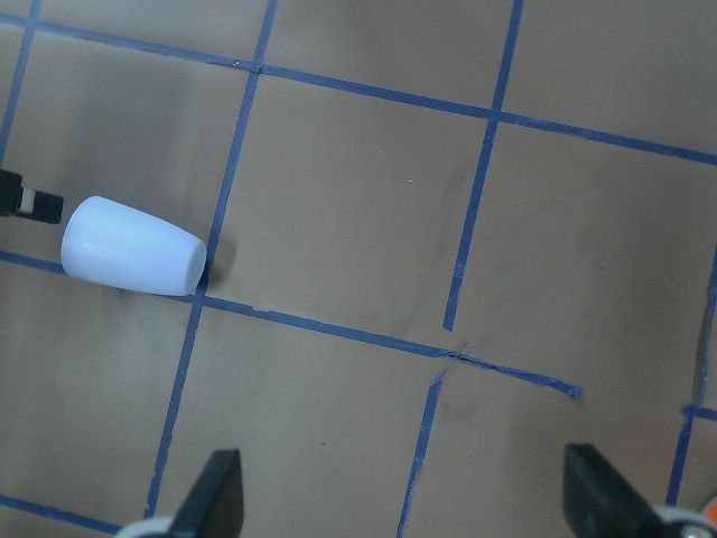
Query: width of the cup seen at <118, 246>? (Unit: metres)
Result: 0.069 metres.
